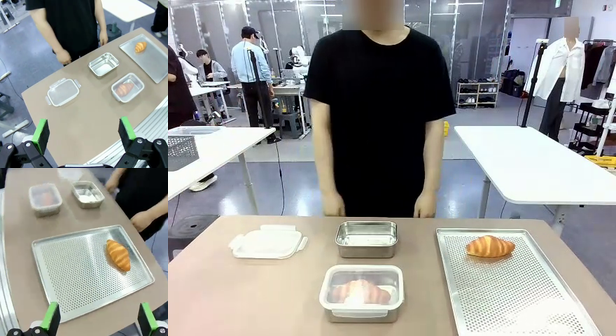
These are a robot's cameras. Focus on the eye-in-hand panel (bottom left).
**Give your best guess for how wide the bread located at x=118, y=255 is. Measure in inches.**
2.6 inches

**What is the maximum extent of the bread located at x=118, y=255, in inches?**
5.5 inches

